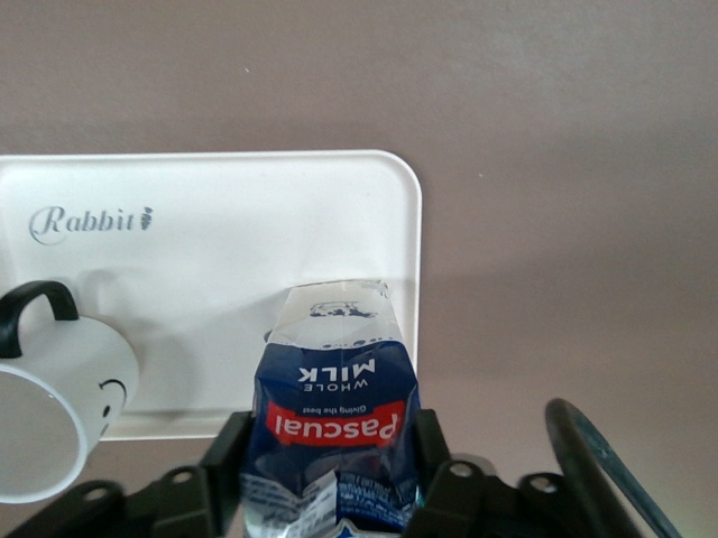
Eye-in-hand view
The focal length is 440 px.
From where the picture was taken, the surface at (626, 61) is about 11.6 inches away.
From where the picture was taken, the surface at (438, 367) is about 13.9 inches away.
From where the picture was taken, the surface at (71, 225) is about 12.0 inches away.
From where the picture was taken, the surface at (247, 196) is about 11.9 inches away.
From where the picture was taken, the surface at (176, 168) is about 11.7 inches away.
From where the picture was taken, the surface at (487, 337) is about 13.7 inches away.
